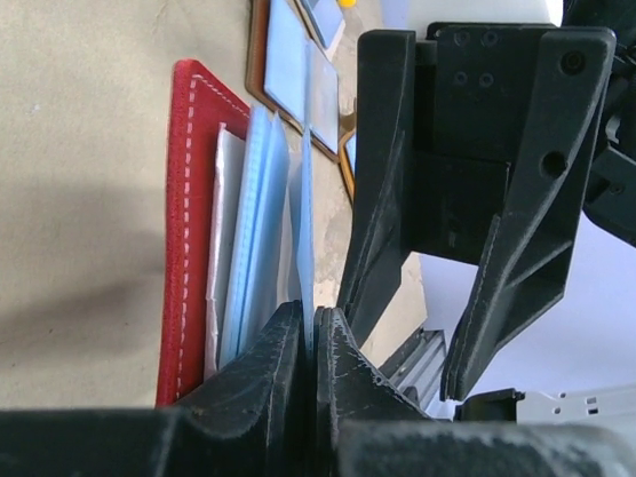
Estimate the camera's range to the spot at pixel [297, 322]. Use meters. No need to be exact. 0.12
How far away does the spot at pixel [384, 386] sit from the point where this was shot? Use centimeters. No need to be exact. 8
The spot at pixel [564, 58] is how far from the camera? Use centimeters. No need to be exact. 16
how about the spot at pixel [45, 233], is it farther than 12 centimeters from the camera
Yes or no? yes
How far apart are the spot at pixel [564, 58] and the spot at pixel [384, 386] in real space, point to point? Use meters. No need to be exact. 0.13
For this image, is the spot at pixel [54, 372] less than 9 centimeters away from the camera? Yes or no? no
